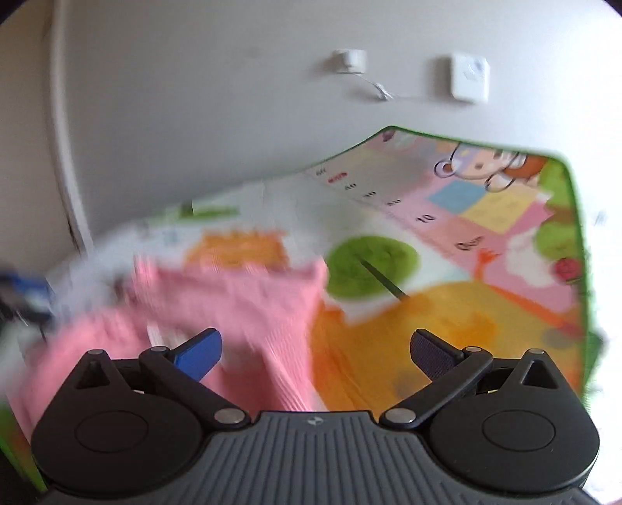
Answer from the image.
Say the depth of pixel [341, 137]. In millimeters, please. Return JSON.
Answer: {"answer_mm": 892}
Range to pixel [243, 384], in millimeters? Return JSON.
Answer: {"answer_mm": 231}
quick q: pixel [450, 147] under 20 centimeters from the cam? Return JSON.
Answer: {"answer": false}
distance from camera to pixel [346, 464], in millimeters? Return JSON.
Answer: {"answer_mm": 43}
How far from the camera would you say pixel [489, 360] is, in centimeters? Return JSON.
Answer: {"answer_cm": 7.6}
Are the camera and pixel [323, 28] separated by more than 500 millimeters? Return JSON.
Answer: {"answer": true}
